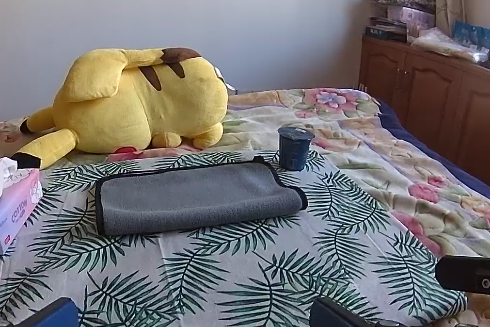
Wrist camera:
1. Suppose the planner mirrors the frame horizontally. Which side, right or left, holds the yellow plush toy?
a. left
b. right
b.
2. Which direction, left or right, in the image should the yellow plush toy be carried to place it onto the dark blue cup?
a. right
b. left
a.
